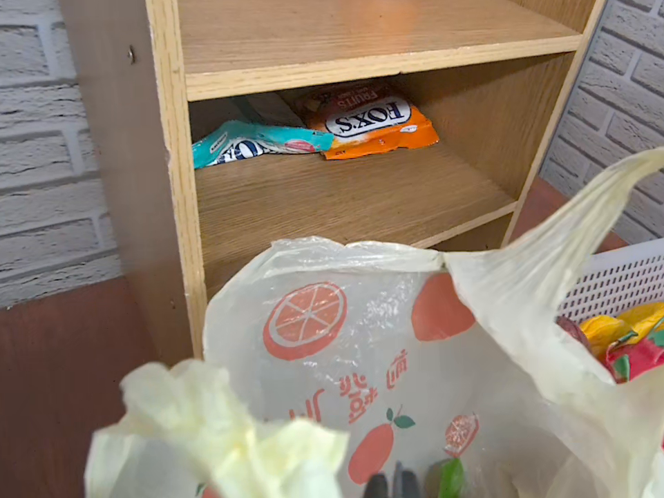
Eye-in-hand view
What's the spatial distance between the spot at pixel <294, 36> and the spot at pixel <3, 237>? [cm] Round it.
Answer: 40 cm
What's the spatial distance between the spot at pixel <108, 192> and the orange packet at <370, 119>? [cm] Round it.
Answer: 26 cm
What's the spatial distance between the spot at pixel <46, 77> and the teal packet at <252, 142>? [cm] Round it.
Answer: 19 cm
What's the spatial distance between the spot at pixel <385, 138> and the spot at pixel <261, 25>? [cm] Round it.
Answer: 24 cm
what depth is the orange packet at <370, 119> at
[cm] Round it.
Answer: 48 cm
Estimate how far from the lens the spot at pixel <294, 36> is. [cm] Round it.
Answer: 25 cm
